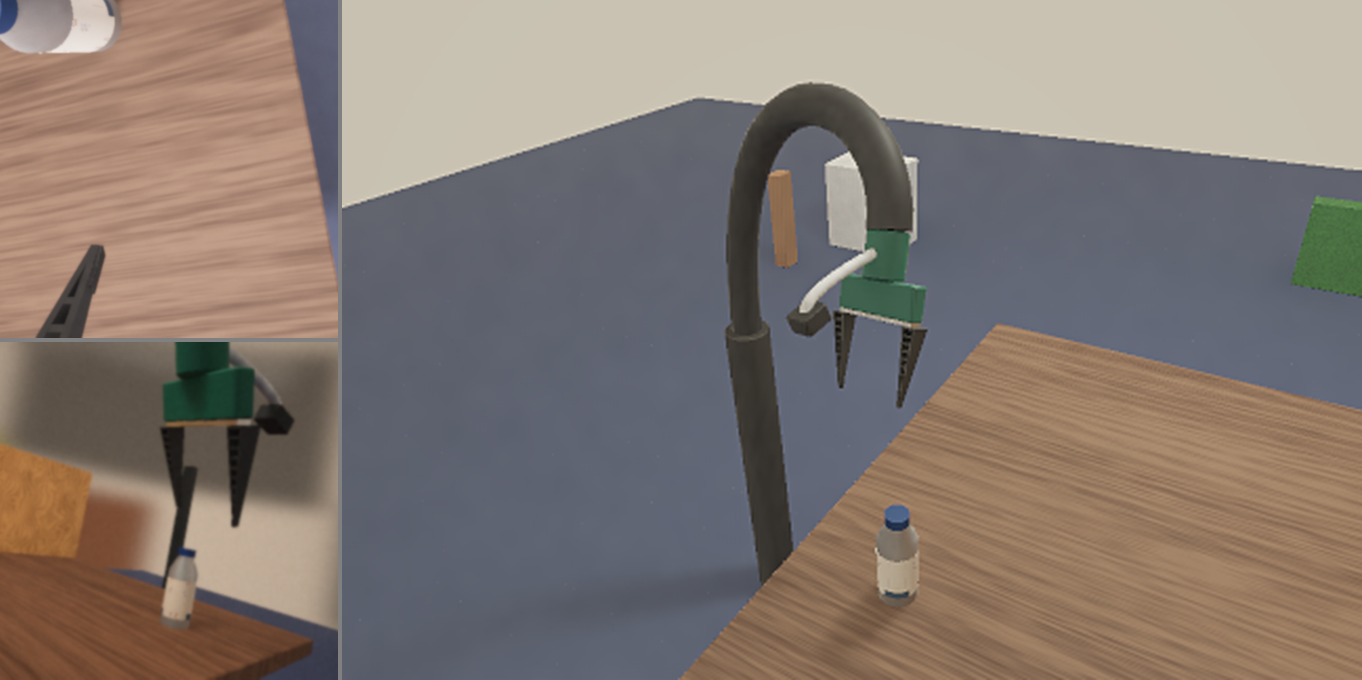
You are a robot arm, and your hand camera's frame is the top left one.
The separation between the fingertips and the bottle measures 171 mm.
